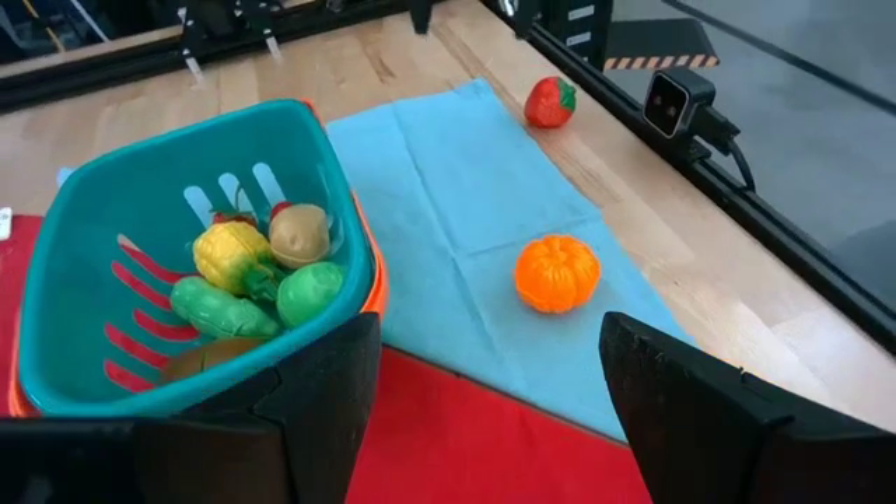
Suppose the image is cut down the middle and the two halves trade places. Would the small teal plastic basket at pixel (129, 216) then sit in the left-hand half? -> No
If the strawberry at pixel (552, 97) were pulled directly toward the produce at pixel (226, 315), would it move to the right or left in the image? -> Left
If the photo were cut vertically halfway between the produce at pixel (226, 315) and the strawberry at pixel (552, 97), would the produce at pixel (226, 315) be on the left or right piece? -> Left
